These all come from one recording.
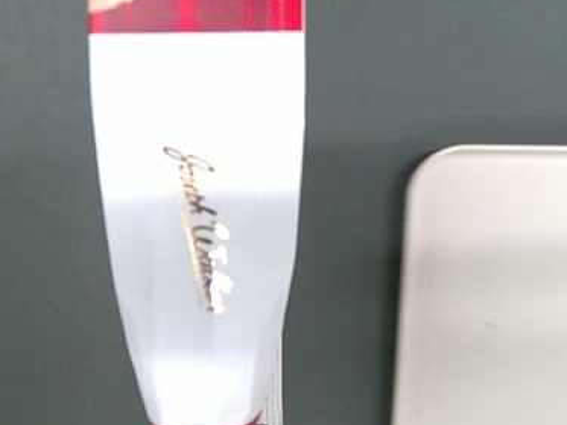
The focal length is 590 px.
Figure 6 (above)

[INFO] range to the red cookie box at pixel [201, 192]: 0.11 m.
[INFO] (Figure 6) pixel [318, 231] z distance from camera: 0.38 m.
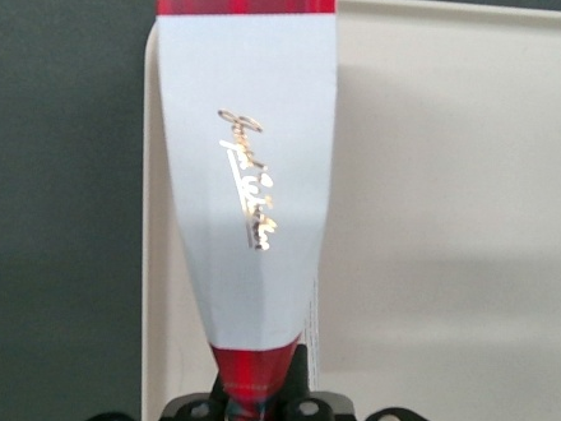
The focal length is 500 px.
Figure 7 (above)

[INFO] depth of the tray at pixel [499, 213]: 0.26 m.
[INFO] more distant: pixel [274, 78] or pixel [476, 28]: Pixel [476, 28].
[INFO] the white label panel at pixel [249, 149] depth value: 0.11 m.
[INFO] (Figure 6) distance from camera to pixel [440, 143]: 0.37 m.
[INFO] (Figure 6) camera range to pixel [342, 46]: 0.35 m.
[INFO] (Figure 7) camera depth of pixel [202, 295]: 0.11 m.
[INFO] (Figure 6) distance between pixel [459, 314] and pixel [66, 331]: 0.26 m.
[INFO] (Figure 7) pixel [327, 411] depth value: 0.12 m.
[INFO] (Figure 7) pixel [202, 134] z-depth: 0.11 m.
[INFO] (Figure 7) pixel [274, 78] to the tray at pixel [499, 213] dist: 0.19 m.
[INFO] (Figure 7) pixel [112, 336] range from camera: 0.25 m.
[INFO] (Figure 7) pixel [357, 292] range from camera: 0.26 m.
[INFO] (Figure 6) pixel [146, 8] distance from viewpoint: 0.10 m.
